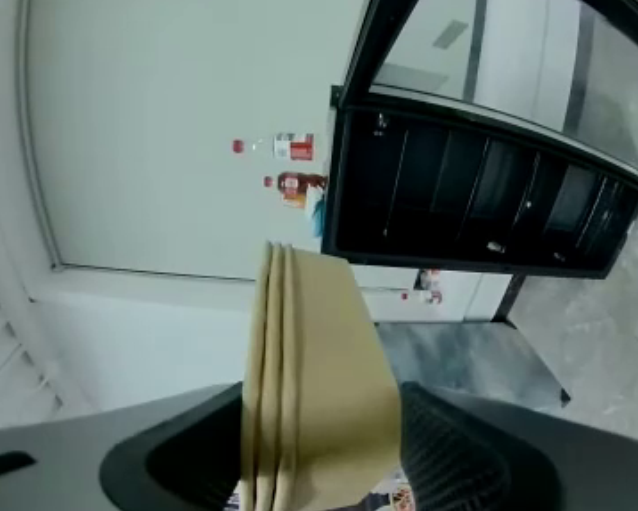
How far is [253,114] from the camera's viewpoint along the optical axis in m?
0.940

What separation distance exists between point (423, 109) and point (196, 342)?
1.329 m

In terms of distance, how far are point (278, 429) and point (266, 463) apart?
0.012 metres

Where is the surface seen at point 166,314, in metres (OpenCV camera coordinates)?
(-0.708, 0.271, 1.148)

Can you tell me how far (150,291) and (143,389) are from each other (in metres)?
0.808

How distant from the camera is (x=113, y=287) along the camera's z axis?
3.843 ft

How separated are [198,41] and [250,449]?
1.193 m

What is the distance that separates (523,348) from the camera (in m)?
1.018

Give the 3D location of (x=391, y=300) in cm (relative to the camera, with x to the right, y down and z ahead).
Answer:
(34.3, 21.2, 124.4)

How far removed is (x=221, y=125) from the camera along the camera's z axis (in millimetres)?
954

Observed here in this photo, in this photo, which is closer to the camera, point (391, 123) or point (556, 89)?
point (391, 123)

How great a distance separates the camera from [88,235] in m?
1.169

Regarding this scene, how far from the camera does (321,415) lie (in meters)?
0.082

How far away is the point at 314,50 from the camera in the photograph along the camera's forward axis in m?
0.834

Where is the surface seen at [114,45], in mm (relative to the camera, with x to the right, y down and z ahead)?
(-817, -839, 766)

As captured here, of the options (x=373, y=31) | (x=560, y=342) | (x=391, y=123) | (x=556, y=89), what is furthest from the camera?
(x=560, y=342)

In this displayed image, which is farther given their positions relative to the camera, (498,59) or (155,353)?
(155,353)

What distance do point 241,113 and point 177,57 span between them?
337 mm

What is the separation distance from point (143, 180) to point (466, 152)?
4.122ft

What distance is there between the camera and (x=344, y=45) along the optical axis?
82.4 cm

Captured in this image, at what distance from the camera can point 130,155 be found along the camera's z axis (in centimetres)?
98.9

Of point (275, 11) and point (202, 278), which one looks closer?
point (275, 11)

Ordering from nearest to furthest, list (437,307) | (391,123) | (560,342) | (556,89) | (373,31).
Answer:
(373,31) → (391,123) → (556,89) → (560,342) → (437,307)
